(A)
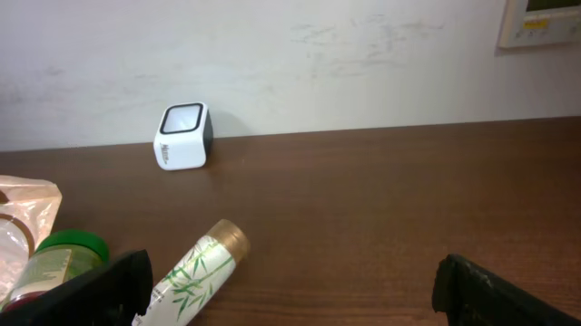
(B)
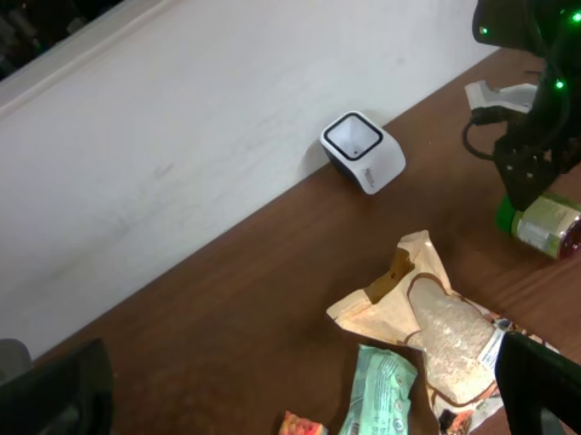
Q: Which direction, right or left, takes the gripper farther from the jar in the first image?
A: right
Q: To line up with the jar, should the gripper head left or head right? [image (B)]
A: right
